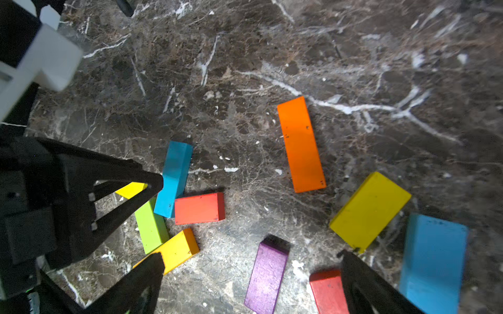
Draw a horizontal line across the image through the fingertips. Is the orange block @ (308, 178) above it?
Yes.
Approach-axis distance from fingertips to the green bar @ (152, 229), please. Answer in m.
0.101 m.
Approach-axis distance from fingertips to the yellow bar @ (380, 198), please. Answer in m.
0.056 m.
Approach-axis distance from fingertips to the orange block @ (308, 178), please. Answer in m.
0.081 m.
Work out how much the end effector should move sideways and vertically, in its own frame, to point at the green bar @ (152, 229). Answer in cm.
The gripper should go 12.4 cm left and 8.5 cm down.
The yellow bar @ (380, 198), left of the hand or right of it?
Pretty sure it's right.
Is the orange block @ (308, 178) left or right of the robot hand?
Right for the orange block @ (308, 178).
